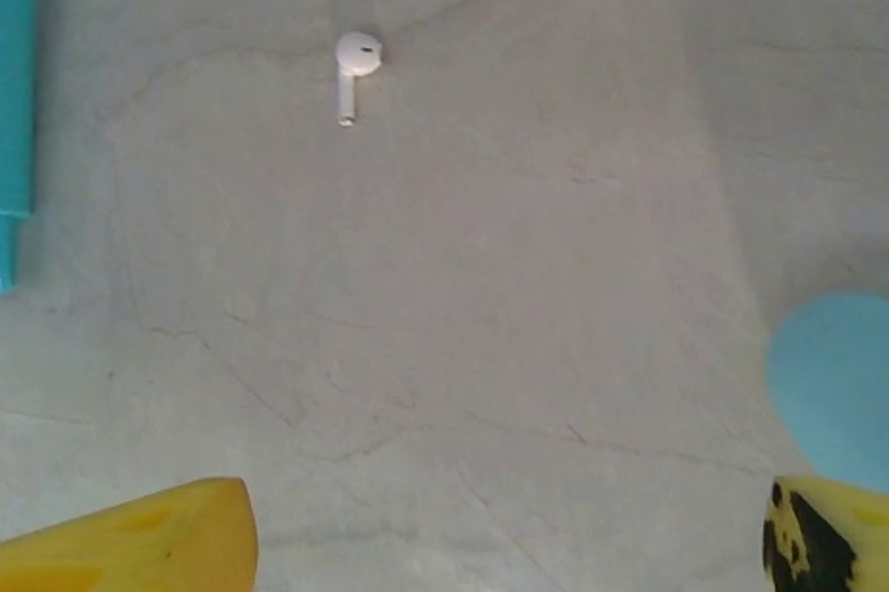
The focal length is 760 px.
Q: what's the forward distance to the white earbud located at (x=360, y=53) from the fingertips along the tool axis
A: Looks like 8 inches.
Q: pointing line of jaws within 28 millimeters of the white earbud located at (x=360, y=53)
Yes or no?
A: no
